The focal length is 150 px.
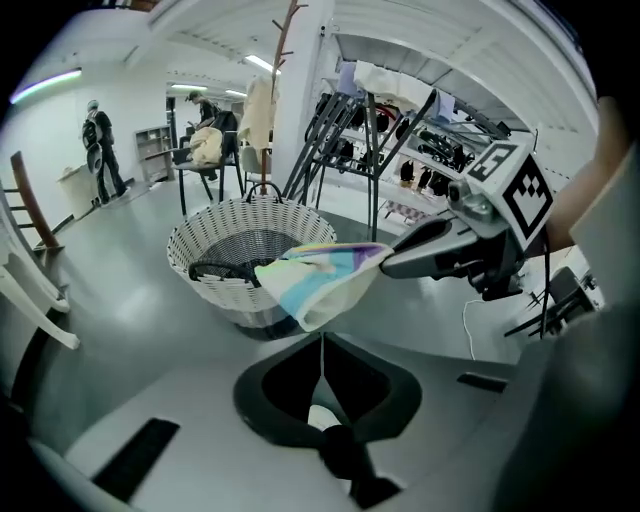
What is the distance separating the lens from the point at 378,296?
80.6cm

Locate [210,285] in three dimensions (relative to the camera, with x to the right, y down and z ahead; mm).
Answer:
(-205, 54, 249)

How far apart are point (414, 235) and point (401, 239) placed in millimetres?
17

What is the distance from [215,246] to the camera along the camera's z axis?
1.625 feet

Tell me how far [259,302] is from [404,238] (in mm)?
306

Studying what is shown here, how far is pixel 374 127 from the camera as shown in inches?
15.93

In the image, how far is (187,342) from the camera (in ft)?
1.47

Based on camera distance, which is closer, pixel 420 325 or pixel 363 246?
pixel 363 246

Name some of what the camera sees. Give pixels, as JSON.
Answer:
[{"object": "cloth", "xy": [315, 280]}, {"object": "dark clothes rack", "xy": [369, 151]}, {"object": "wooden coat stand", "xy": [282, 60]}]

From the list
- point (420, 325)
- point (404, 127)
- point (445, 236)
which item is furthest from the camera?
point (404, 127)

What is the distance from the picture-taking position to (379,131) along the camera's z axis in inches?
51.28

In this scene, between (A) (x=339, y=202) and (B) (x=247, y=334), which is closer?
(B) (x=247, y=334)

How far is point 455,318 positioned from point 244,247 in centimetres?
131.1

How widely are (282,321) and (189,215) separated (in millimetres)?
1249

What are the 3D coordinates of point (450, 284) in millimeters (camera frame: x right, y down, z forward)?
(1080, 225, 1005)

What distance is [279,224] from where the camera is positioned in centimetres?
56.3

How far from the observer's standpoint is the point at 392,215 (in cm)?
211.5

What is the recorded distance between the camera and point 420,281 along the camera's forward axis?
0.96m
